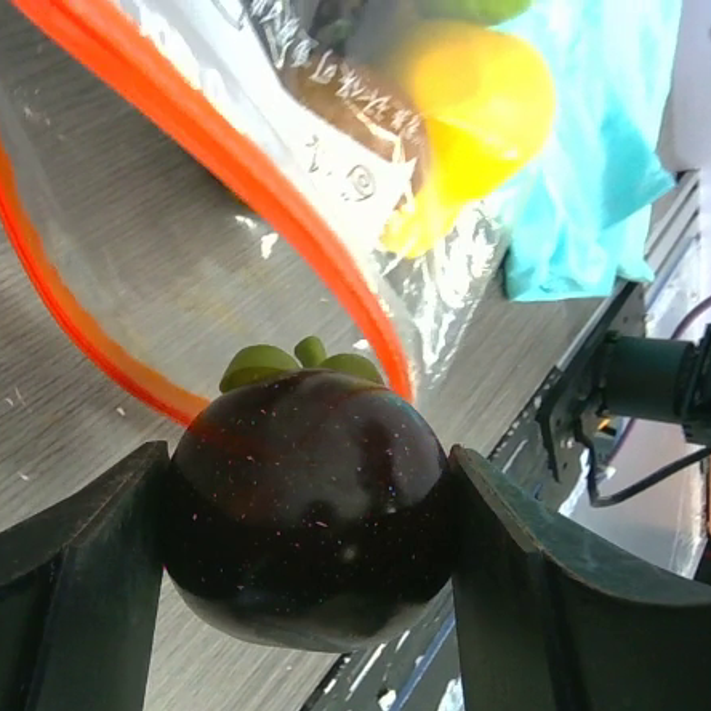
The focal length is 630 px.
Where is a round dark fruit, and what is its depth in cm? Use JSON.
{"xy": [306, 521], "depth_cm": 11.0}
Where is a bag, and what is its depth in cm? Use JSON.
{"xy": [367, 135], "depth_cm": 17.8}
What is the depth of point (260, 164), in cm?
9.9
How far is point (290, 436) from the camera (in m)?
0.115
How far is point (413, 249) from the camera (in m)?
0.265
